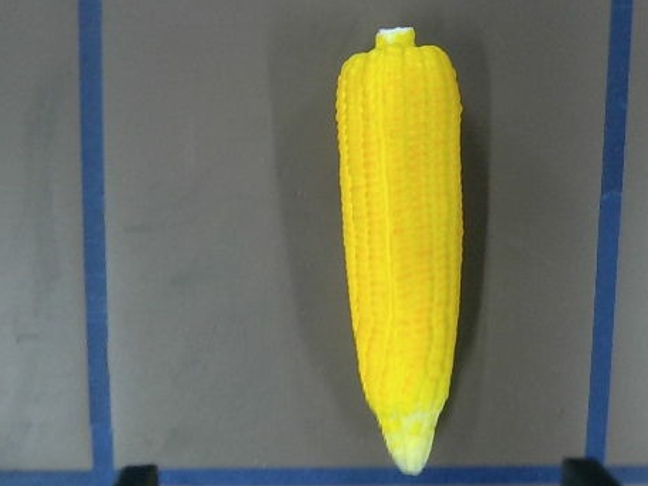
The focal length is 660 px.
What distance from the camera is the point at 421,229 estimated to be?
0.258 meters

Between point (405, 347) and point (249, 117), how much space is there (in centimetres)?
12.1

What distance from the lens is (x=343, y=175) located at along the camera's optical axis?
271mm

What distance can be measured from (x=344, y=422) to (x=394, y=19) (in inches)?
7.36

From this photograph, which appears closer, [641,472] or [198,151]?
[198,151]

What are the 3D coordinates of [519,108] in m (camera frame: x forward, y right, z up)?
(0.299, 0.088, 0.060)

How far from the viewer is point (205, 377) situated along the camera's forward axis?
30.8 cm

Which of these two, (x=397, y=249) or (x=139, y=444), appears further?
(x=139, y=444)

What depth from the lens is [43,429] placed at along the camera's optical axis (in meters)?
0.306

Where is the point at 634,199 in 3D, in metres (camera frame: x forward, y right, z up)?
(0.308, 0.143, 0.020)

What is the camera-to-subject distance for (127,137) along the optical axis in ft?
0.951

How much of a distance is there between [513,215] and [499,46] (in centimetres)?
7.6

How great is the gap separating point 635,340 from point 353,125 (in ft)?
0.574

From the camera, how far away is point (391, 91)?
251mm

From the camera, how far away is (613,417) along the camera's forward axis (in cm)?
32.3

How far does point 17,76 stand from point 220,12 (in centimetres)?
9.3

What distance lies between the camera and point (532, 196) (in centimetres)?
30.5

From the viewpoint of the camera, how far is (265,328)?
30.6cm

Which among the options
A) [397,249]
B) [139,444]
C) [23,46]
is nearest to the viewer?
[397,249]

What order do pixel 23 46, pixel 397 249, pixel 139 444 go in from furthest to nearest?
pixel 139 444
pixel 23 46
pixel 397 249

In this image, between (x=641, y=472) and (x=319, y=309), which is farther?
(x=641, y=472)

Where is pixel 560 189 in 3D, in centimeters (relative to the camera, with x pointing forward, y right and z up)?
(30.6, 10.8, 2.4)

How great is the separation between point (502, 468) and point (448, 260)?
123 mm
